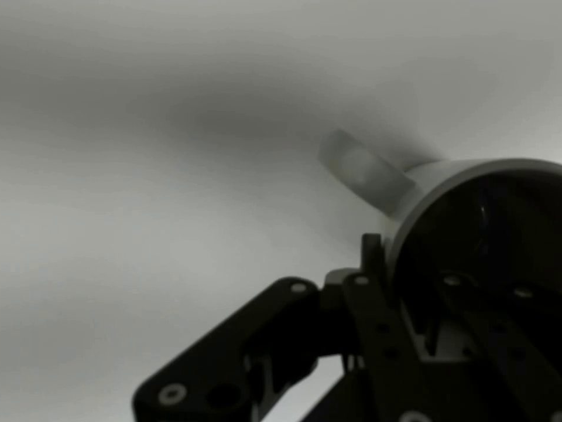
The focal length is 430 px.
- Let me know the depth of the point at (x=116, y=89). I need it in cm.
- approximately 27.9 centimeters
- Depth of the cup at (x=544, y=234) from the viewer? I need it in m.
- approximately 0.189 meters
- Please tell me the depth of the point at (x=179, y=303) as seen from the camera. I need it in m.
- approximately 0.300 meters
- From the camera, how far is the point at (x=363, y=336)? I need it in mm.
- approximately 94 millimeters
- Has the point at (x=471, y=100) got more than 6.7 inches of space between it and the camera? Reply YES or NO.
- YES
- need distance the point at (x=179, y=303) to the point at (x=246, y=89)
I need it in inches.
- approximately 5.9 inches
